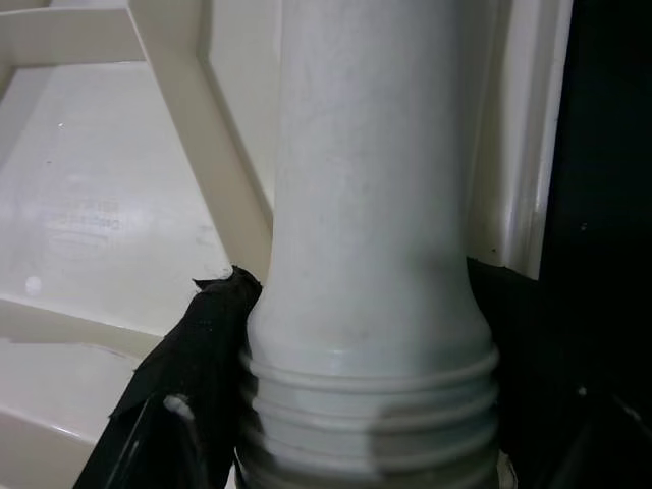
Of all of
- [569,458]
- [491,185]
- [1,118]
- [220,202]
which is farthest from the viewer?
[1,118]

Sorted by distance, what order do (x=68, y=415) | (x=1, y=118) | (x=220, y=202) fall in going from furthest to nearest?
1. (x=1, y=118)
2. (x=68, y=415)
3. (x=220, y=202)

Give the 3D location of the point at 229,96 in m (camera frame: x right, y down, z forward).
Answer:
(-0.038, -0.056, 0.158)

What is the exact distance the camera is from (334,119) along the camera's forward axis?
2.72 inches

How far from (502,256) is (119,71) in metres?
0.175

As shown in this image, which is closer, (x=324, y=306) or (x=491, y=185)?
(x=324, y=306)

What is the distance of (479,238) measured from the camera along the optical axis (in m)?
0.109

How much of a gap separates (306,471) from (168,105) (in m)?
0.127

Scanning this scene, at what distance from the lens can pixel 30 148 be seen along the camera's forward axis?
0.202 metres

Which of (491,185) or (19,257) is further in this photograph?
(19,257)

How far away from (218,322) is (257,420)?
0.060 ft

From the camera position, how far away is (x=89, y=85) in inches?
7.42

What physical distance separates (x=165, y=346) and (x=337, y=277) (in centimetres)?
3.2

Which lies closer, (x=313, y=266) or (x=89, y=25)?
(x=313, y=266)

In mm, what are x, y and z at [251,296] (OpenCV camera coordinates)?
(-17, 11, 89)

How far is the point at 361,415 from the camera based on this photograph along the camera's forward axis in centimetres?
6.2

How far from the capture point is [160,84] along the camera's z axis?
0.146 meters

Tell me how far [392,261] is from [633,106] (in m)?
0.092

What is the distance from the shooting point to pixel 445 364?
2.53 inches

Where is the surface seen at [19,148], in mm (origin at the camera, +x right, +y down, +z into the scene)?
(-154, -48, 205)

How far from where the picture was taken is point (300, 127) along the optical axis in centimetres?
7.3

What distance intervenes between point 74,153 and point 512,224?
0.189 metres

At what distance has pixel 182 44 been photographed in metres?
0.159
